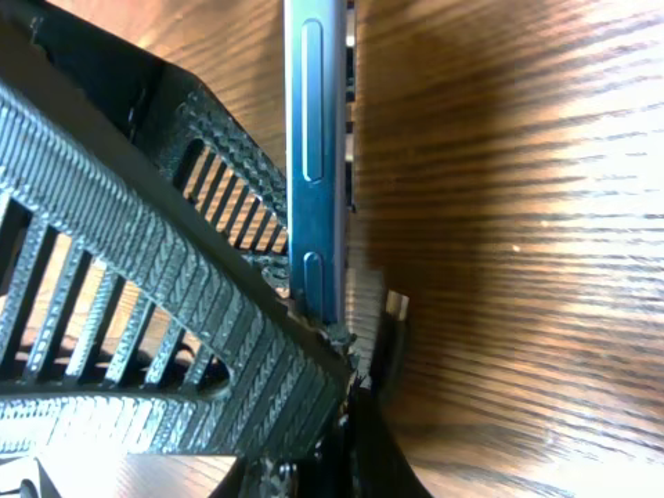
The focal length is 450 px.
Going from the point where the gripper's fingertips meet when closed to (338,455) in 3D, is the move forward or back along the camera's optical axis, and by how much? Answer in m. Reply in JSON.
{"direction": "back", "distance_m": 0.022}

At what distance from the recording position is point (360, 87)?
13.8 cm

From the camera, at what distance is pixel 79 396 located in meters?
0.055

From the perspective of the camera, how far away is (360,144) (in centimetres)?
14.0

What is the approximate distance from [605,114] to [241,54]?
139 mm

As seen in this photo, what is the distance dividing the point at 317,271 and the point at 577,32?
7.6 centimetres

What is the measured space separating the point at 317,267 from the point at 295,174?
1.6 centimetres

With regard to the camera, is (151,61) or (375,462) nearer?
(375,462)

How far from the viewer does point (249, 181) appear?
0.454 ft

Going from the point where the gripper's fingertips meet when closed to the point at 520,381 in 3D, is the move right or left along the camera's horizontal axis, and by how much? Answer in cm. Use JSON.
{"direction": "right", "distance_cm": 4.6}

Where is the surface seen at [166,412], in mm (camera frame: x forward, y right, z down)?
(57, -21, 21)

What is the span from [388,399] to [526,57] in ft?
0.338

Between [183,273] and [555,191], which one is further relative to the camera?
[555,191]

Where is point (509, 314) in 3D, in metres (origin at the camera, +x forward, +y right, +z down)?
(0.111, 0.044, 0.016)

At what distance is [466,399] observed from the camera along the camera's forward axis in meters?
0.121

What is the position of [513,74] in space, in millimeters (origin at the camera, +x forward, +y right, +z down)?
(104, 43, -41)

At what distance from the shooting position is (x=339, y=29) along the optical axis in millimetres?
69

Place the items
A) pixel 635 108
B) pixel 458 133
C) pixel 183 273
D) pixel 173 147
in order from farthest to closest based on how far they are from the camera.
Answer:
pixel 173 147, pixel 458 133, pixel 635 108, pixel 183 273

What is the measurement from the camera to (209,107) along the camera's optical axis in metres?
0.136

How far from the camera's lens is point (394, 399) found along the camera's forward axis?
0.459ft

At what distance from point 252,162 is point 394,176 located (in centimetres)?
4.4

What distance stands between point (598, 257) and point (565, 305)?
0.51 inches

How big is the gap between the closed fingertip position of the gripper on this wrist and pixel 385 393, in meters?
0.049

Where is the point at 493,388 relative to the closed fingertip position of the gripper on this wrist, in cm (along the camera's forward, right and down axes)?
(2.1, 4.1, 0.2)

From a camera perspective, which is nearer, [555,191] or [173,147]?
[555,191]

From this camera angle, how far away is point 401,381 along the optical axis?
13.7cm

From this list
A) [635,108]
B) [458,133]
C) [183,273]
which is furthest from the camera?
[458,133]
